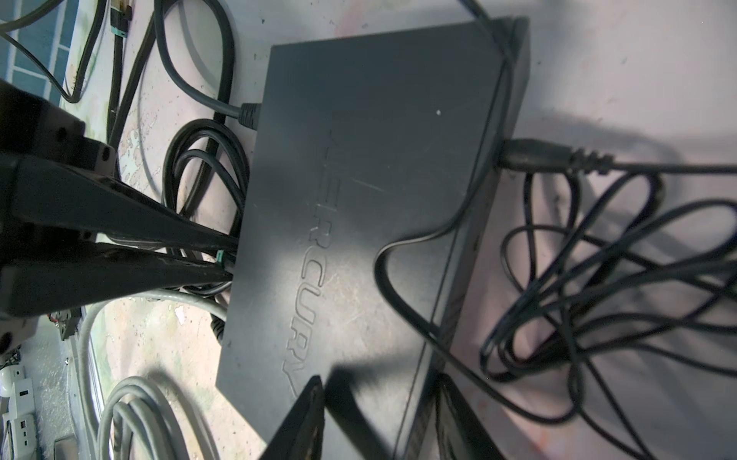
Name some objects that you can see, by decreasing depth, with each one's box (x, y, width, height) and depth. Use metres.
1. black cable: [0, 0, 107, 104], 0.372 m
2. black cable: [107, 35, 17, 105], 0.286 m
3. gray cable: [78, 289, 148, 171], 0.208 m
4. black cable: [108, 0, 152, 341], 0.184 m
5. black cable: [210, 314, 15, 31], 0.172 m
6. black cable: [153, 0, 88, 119], 0.163 m
7. black router box: [216, 18, 313, 441], 0.086 m
8. black cable: [374, 140, 363, 319], 0.075 m

